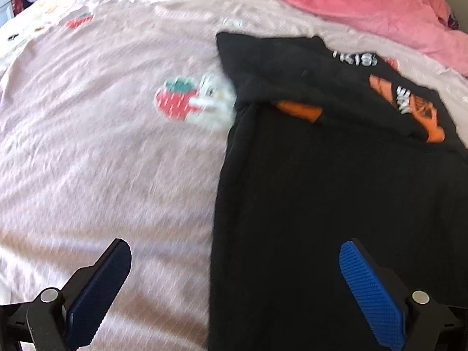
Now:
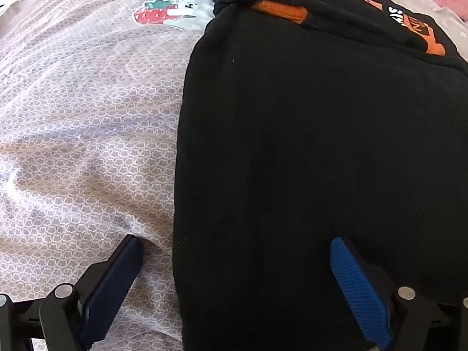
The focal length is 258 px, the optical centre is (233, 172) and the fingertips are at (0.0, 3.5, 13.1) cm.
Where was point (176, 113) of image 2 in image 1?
[205, 241]
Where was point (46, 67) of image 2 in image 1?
[74, 158]
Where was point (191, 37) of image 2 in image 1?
[214, 144]
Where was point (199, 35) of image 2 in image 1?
[222, 143]
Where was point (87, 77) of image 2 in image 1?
[118, 186]
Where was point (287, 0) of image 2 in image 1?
[305, 101]
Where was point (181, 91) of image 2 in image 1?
[208, 218]
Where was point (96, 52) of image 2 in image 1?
[123, 153]
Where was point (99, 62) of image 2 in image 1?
[129, 167]
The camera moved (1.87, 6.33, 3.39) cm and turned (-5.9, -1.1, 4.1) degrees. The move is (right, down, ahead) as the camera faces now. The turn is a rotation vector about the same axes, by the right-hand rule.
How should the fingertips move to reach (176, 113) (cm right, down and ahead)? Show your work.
Match in image 1: (205, 241)
Lens distortion: small
Without the rotation = (205, 241) rotated by (5.9, 1.1, -4.1) degrees = (215, 215)
Disparity in y = 215 - 113 = 102 px
Pixels from centre = 215 - 172 = 43 px
Depth = (focal length * move down - pixels from centre * move ahead) / disparity = (258 * 6.33 - 43 * 3.39) / 102 = (1633.14 - 145.77) / 102 = 1487.37 / 102 = 14.6 cm
Right of the camera = (x - centre x) * depth / focal length = (176 - 233) * 14.6 / 258 = -3.2 cm
Down from the camera = (y - centre y) * depth / focal length = (113 - 172) * 14.6 / 258 = -3.3 cm
Offset = (right, down, depth) - fingertips = (-3.2, -3.3, 14.6) - (0.0, 3.5, 13.1) = (-3.2, -6.8, 1.5) cm
Would closing now pinch that exact spot? no
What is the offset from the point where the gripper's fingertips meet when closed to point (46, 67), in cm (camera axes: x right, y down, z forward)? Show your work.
Match in image 1: (74, 158)
Lens distortion: too large to triangulate
Depth by eye ≈ 15.3 cm
Right of the camera ≈ -15.0 cm
Down from the camera ≈ -8.4 cm
Offset = (right, down, depth) - fingertips = (-15.0, -8.4, 15.3) - (0.0, 3.5, 13.1) = (-15.0, -11.9, 2.2) cm
Would closing now pinch that exact spot? no
